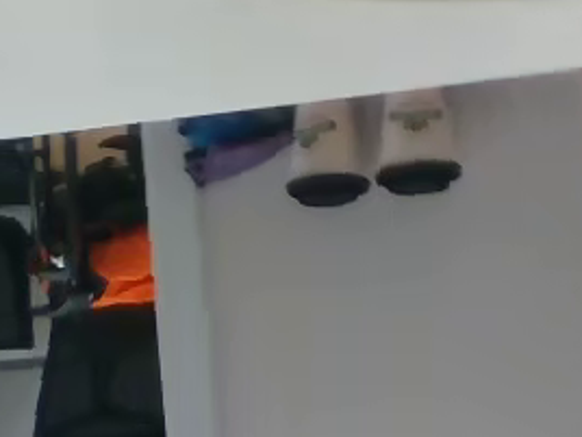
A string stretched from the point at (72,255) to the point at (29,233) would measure 12 cm.
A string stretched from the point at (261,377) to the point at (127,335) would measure 139 cm.
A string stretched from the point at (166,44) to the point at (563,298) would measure 121 cm.
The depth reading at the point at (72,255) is 305 cm.
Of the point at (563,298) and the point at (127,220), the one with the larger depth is the point at (127,220).
